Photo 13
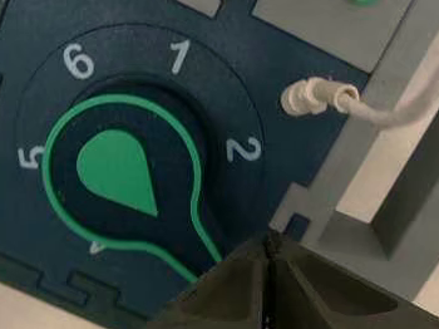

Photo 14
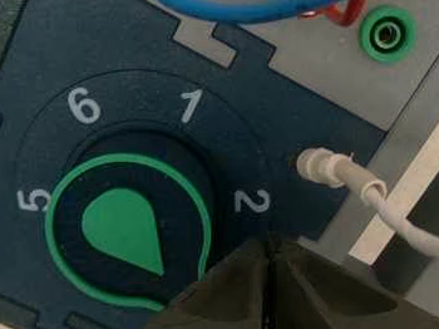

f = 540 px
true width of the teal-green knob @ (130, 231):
4.1 cm.
